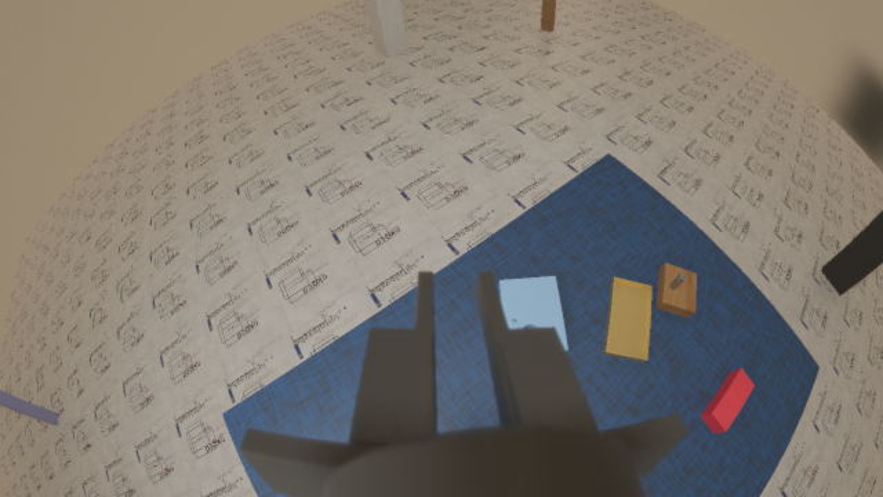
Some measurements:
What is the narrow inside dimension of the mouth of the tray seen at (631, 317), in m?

0.054

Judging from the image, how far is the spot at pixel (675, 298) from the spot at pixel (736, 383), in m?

0.152

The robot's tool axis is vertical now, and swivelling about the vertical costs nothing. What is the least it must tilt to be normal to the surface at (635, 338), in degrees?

0

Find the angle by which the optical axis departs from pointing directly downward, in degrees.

33

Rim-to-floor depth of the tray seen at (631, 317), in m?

0.009

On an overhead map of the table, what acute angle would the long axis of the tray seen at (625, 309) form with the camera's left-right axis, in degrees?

71

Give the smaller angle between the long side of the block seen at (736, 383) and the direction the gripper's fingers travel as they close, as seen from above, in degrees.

33

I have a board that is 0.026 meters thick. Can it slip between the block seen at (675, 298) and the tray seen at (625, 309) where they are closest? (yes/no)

No

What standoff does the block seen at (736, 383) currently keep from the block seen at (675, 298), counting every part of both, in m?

0.108

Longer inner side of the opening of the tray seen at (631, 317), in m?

0.102

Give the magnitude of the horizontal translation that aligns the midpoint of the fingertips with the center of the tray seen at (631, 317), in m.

0.228

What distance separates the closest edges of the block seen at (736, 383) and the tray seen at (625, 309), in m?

0.118

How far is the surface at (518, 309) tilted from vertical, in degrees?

90

